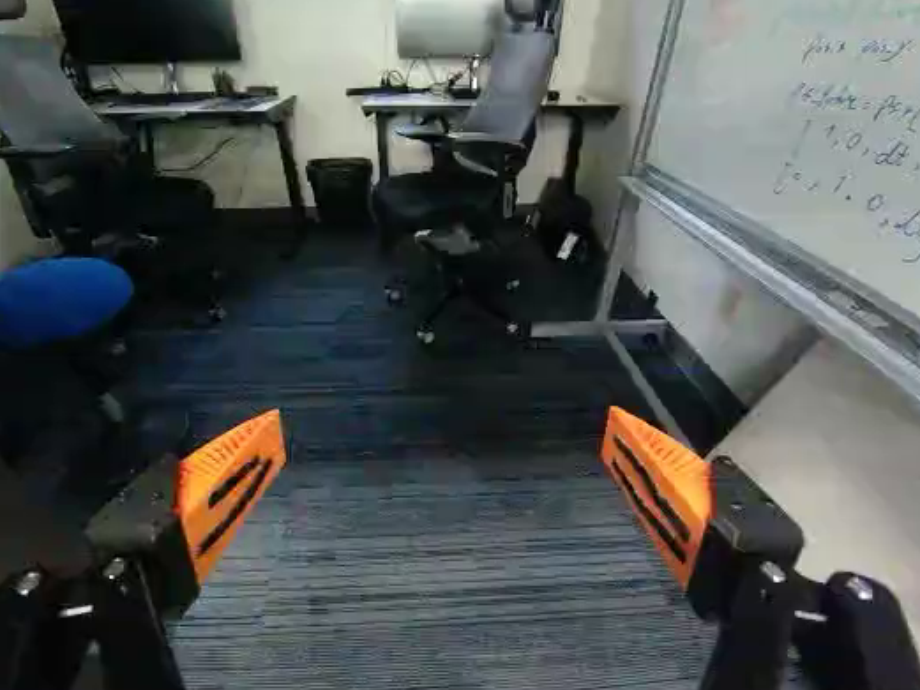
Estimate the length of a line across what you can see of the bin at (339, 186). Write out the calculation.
Actual size ≈ 42.0 cm
Edges: (339, 157), (339, 230)
Size in the image = 230 - 157 = 73 px
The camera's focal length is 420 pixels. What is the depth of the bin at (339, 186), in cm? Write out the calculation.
Depth = focal length · actual size / size in the image = 420 · 42.0 / 73 = 241.6 cm
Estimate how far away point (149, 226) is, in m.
1.469
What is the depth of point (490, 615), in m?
0.912
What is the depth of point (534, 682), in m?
0.813
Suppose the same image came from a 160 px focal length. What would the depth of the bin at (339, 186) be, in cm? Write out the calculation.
Depth = focal length · actual size / size in the image = 160 · 42.0 / 73 = 92.1 cm
